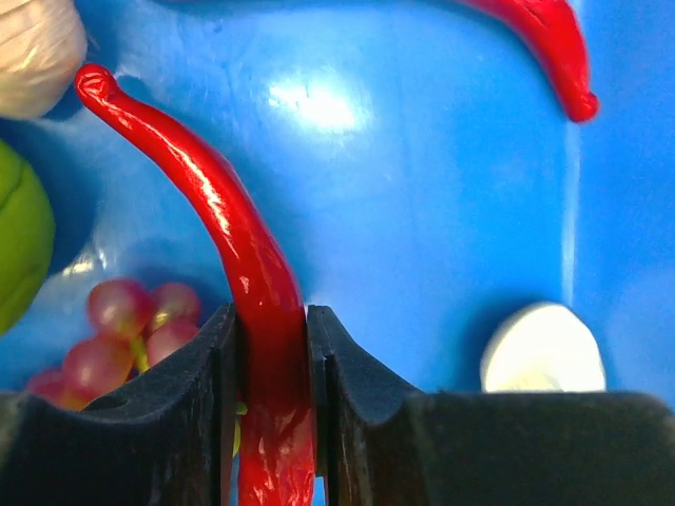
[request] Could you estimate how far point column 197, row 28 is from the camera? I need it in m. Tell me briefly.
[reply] Depth: 0.134 meters.
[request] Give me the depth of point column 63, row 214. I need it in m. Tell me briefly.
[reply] About 0.138 meters from the camera.
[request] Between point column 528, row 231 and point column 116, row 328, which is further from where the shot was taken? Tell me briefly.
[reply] Point column 528, row 231, it's more distant.
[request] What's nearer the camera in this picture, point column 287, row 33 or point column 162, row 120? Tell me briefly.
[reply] Point column 162, row 120 is nearer the lens.
